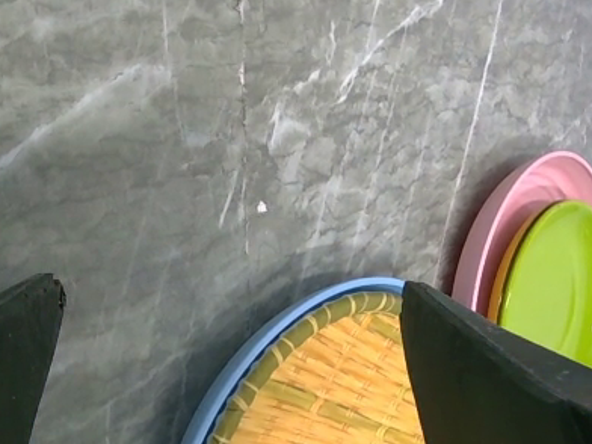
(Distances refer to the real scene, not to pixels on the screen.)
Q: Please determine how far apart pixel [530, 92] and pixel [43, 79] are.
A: approximately 32.9 centimeters
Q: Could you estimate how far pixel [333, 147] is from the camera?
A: approximately 28.1 centimeters
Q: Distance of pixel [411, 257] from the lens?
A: approximately 33.2 centimeters
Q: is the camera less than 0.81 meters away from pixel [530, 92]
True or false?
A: true
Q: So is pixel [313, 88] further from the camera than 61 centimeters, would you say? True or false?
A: false
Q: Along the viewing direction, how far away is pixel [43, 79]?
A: approximately 18.6 centimeters
